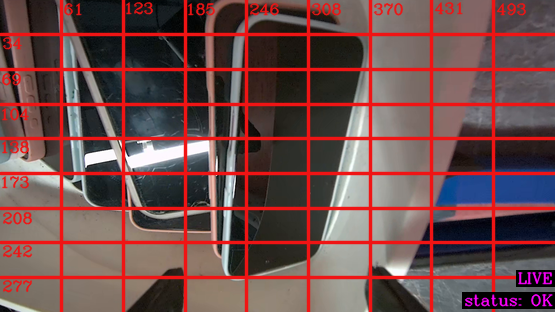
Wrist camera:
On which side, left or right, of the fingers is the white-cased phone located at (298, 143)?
Right.
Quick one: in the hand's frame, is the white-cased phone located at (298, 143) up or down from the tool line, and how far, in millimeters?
Up by 22 mm.
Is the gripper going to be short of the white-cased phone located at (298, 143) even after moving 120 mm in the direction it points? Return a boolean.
False
